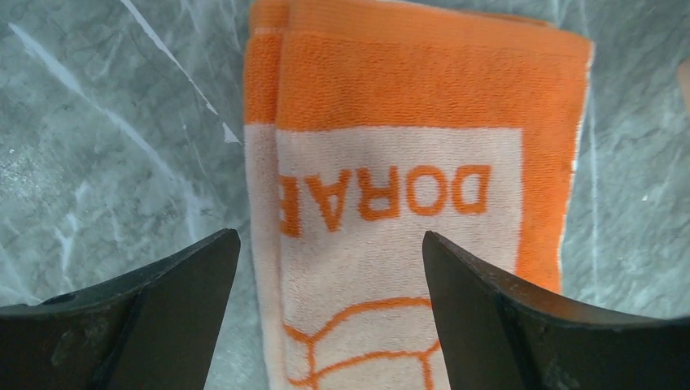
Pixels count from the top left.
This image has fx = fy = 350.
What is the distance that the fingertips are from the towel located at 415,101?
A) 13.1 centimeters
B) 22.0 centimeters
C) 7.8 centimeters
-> C)
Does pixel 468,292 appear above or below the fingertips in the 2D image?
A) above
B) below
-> B)
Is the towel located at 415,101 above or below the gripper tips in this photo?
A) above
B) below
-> A)
